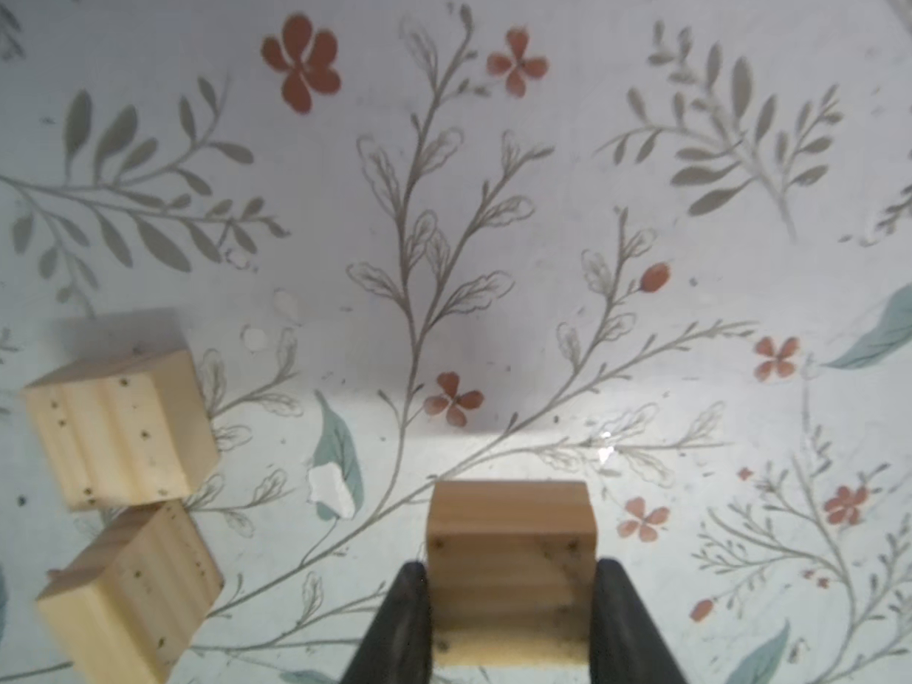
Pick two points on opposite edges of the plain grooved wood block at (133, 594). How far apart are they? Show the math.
True span ≈ 3.3 cm
Edges: (96, 539), (177, 658)
Span in the image = sqrt((177 - 96)^2 + (658 - 539)^2) = 144 px
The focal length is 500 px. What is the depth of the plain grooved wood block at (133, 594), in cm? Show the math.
Depth = focal length * true span / span in the image = 500 * 3.3 / 144 = 11.5 cm
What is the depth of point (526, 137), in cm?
11.2
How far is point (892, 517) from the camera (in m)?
0.143
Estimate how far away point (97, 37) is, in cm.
10.3
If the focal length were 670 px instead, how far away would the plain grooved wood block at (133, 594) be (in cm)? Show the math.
Depth = focal length * true span / span in the image = 670 * 3.3 / 144 = 15.4 cm
